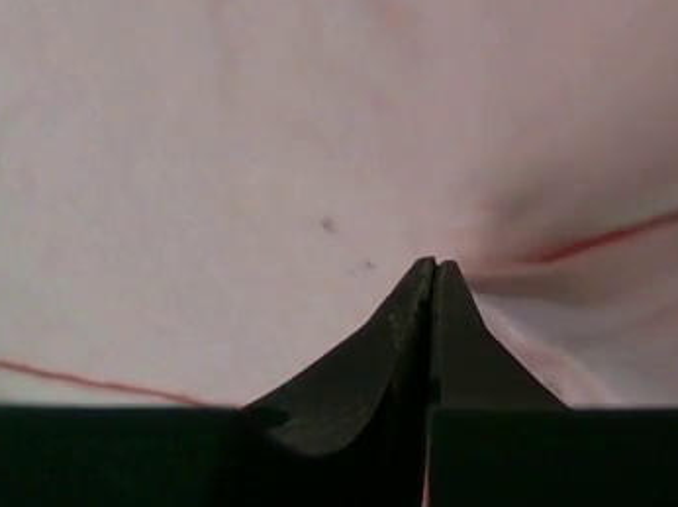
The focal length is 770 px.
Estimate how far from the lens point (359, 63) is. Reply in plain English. Along the camera's viewing axis, point (359, 63) is 151 mm out.
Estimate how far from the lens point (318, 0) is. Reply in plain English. Along the camera's viewing axis, point (318, 0) is 148 mm out.
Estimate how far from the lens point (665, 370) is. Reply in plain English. Along the camera's viewing axis, point (665, 370) is 153 mm out.
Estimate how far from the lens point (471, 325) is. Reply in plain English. Along the camera's viewing axis, point (471, 325) is 109 mm out.
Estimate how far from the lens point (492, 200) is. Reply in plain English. Along the camera's viewing axis, point (492, 200) is 152 mm out.
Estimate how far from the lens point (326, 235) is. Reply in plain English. Along the camera's viewing axis, point (326, 235) is 185 mm out.
